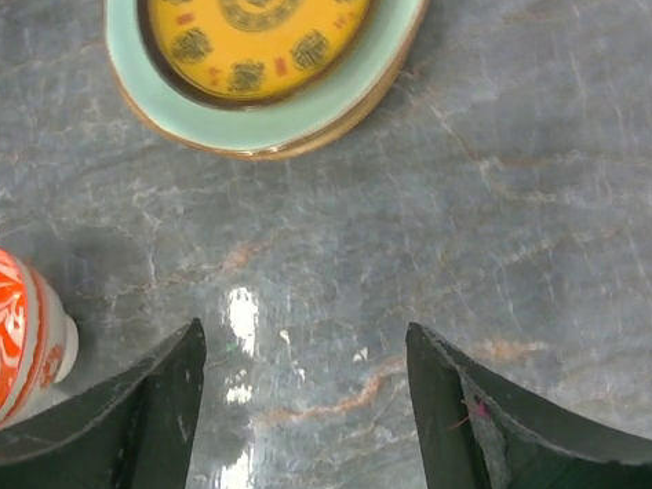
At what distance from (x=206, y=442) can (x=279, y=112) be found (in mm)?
209

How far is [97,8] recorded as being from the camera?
1.233 ft

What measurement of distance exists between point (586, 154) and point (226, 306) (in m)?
0.22

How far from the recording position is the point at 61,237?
0.37 m

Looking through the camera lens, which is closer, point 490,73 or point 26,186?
point 490,73

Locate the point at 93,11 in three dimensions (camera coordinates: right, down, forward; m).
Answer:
(-0.163, -0.163, 0.376)

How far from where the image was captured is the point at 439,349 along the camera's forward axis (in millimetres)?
119

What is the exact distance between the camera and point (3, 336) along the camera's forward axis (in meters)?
0.37

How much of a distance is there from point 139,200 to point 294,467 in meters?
0.20

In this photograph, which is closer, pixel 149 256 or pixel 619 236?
pixel 619 236

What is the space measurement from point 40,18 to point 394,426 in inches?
14.74

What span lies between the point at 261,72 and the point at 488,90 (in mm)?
128

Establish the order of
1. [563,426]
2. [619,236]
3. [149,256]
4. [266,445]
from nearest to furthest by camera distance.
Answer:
[563,426]
[619,236]
[266,445]
[149,256]

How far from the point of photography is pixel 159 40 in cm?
32.3

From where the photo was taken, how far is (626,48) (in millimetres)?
285

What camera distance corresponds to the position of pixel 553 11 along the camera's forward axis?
0.29 metres

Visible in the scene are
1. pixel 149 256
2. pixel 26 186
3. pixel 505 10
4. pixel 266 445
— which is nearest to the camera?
pixel 505 10

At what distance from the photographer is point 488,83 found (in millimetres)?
302

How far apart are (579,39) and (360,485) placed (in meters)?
0.28

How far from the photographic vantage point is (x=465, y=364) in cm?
11.0

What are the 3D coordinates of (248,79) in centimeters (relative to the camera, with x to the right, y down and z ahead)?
(-4.4, -9.4, 31.0)

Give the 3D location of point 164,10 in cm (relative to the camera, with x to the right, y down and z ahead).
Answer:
(-9.8, -14.2, 32.7)

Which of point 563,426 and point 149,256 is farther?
point 149,256
